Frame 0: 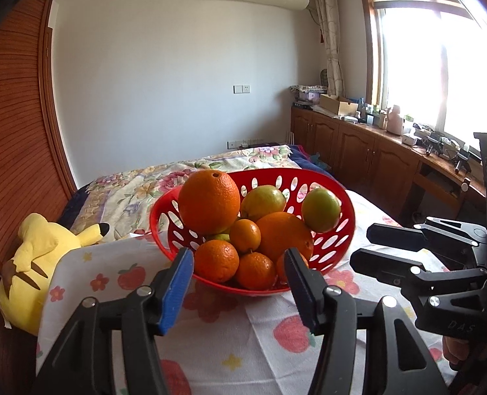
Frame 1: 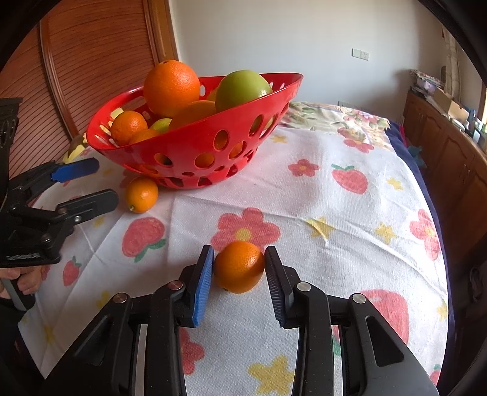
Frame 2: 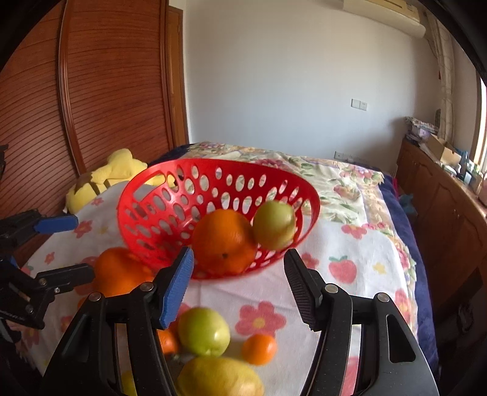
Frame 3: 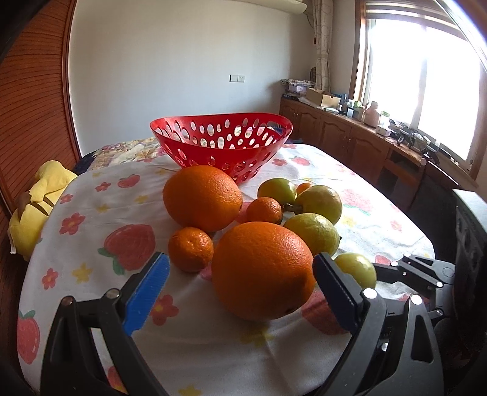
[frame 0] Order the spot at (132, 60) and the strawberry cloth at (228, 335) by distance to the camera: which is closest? strawberry cloth at (228, 335)
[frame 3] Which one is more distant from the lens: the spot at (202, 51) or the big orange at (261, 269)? spot at (202, 51)
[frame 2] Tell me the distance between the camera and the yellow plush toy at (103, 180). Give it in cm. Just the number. 56.4
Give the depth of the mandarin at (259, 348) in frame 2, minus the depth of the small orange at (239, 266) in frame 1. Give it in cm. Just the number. 2.5
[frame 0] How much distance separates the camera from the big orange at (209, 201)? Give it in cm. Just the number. 21.7
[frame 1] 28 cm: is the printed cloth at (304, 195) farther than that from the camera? No.
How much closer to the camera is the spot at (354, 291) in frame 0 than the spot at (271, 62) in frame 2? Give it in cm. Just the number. 122.8
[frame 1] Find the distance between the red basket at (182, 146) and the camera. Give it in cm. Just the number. 11.1
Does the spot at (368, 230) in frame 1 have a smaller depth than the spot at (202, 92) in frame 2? Yes.
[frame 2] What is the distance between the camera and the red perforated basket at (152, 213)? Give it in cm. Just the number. 25.1
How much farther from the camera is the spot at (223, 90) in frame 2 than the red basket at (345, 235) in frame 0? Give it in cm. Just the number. 159.4
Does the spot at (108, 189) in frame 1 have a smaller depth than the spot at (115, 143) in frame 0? Yes.
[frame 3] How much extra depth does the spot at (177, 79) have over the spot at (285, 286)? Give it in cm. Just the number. 144.8
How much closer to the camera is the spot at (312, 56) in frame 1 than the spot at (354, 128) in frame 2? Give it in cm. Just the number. 26.2
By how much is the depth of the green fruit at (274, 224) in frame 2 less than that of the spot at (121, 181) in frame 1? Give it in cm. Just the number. 4.0
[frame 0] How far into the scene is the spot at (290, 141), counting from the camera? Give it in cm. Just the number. 224.7
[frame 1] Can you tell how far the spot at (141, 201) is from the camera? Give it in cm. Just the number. 16.4
